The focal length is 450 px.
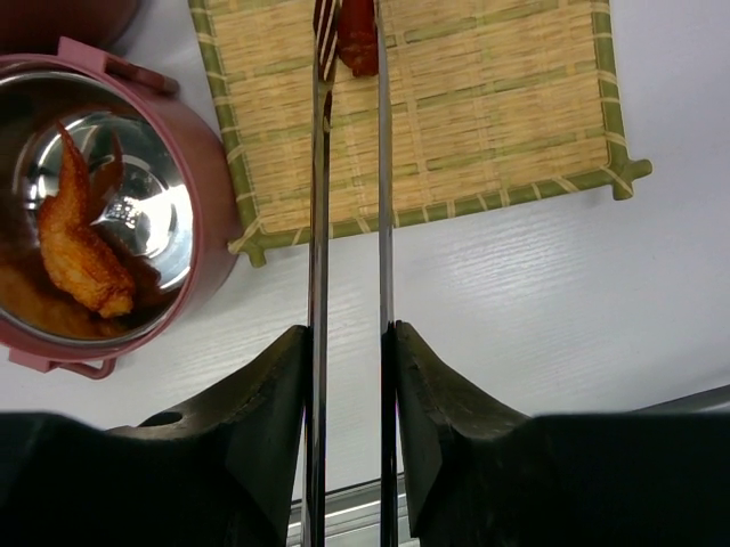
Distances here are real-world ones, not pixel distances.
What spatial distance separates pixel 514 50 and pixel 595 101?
0.050 meters

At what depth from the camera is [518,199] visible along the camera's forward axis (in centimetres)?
24.4

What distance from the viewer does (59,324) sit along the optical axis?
24.9 cm

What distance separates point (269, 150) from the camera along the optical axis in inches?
9.81

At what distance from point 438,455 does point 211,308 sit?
0.802 feet

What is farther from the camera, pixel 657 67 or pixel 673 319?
pixel 673 319

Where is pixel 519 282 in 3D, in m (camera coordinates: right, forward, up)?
(0.091, 0.269, -0.003)

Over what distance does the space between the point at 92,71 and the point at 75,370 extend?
7.10 inches

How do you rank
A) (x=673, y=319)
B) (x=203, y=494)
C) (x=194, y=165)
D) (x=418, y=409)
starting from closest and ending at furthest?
(x=203, y=494)
(x=418, y=409)
(x=194, y=165)
(x=673, y=319)

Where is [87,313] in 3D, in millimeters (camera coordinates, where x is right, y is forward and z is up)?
(-167, 266, -22)

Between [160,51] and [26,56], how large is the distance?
0.070 m

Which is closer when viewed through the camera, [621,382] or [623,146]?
[623,146]

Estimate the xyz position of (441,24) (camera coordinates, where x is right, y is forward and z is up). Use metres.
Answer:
(0.039, 0.234, 0.132)

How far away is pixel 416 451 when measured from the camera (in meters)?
0.096

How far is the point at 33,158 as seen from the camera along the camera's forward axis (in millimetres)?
248

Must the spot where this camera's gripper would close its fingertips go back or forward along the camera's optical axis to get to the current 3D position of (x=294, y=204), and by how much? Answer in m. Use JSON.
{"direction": "forward", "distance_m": 0.103}

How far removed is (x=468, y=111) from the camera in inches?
9.52

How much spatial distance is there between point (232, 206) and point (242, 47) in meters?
0.085

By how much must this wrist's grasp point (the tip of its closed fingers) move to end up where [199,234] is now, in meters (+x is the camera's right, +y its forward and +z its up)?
(-0.072, 0.058, 0.039)

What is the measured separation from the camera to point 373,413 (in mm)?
295

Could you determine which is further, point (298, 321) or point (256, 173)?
point (298, 321)

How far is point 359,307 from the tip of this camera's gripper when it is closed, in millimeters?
129

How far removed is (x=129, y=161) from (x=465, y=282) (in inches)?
8.24

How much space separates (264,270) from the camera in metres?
0.277

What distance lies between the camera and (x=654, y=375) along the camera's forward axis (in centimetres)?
27.8

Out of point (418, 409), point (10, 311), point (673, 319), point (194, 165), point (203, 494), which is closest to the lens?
point (203, 494)

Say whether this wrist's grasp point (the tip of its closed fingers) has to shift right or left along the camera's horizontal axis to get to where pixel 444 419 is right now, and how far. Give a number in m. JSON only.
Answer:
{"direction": "right", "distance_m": 0.018}
